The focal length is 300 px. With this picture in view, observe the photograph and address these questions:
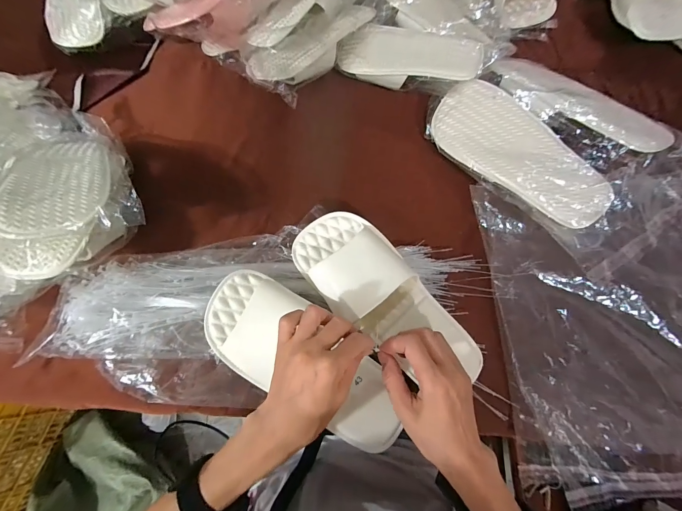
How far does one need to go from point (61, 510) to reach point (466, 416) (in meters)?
1.225

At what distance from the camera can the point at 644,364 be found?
0.343 meters

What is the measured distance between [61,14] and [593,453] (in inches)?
41.64

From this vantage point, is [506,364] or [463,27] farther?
[463,27]

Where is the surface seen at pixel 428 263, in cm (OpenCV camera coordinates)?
(12.0, 1.1, 40.8)

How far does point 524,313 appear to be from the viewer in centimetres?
38.2

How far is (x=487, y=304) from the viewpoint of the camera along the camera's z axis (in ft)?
1.281

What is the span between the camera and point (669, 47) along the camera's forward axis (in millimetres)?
550

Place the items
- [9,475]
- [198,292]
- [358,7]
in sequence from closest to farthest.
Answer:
[198,292]
[358,7]
[9,475]

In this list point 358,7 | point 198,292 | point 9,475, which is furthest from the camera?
point 9,475

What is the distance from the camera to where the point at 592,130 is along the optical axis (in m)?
0.401

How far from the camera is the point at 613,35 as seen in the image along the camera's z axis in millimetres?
575

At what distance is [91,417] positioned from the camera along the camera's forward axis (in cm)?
95.7

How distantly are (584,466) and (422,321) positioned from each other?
233mm

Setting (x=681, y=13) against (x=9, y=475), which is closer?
(x=681, y=13)

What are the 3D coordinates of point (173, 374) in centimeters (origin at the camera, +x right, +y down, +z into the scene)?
(-20.4, 14.4, 36.2)

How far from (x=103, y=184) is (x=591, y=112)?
0.640 meters

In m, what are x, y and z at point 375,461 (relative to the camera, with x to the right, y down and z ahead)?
(0.056, 0.332, 0.480)

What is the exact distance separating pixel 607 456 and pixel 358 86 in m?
0.610

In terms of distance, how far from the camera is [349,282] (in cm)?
34.2

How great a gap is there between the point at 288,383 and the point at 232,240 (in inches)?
9.79

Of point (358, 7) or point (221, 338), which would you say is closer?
point (221, 338)

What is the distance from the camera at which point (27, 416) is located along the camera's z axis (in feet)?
2.931
